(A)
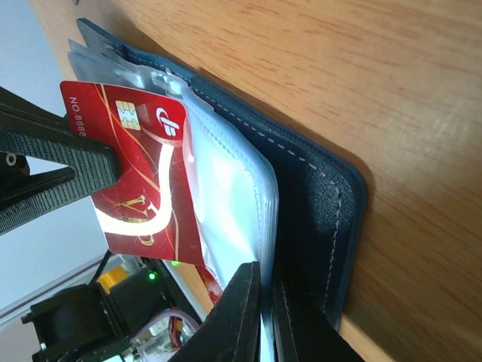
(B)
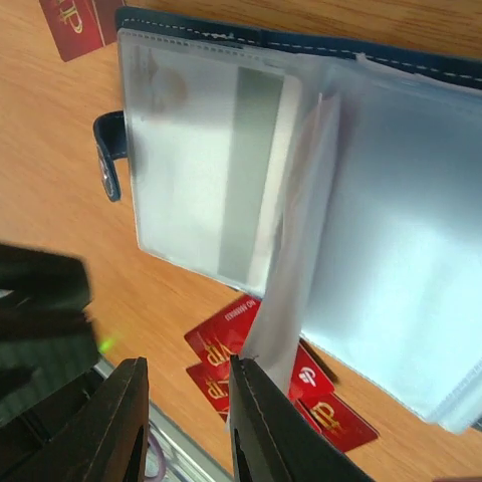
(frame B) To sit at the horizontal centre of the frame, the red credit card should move left.
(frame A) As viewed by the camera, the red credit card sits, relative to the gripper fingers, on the left.
